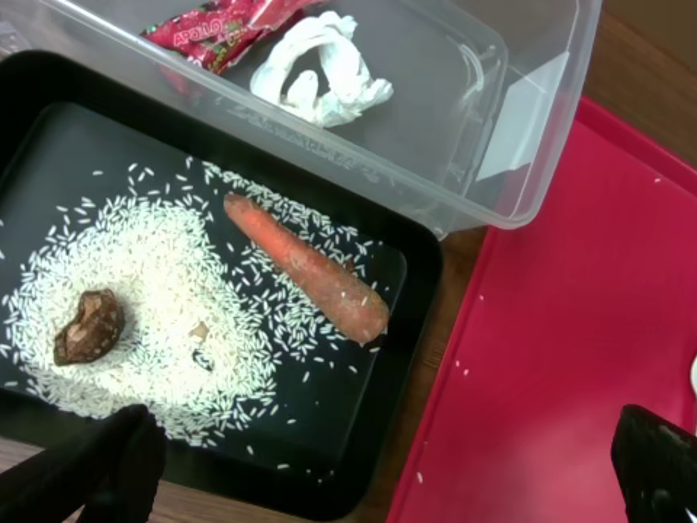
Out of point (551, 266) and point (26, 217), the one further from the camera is point (551, 266).
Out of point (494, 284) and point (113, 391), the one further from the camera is point (494, 284).
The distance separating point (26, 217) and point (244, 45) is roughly 16.5 cm.
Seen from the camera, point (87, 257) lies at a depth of 29.0 cm.
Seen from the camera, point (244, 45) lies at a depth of 30.6 cm.
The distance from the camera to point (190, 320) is 30.0 cm.
